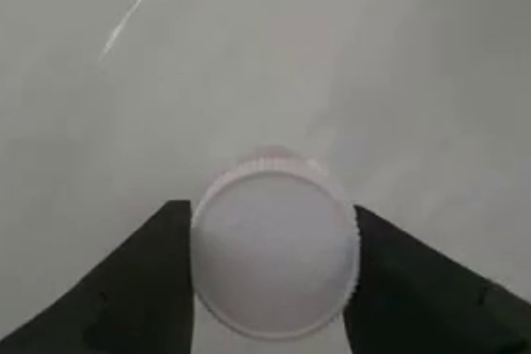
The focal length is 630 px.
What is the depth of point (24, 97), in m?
0.18
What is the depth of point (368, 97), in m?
0.20
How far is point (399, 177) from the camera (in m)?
0.20
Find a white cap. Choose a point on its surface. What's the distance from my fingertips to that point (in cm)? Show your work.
Where the fingertips would meet: pixel (269, 230), depth ≈ 11.0 cm
White cap: pixel (274, 247), depth ≈ 9.1 cm
Ahead = object depth - fingertip depth = 9.1 - 11.0 = -1.9 cm
Right of the fingertips ≈ -0.1 cm
Down from the fingertips ≈ -0.1 cm
Distance = sqrt(ahead^2 + right^2 + down^2) = sqrt((-1.9)^2 + (-0.1)^2 + (-0.1)^2) = 1.9 cm
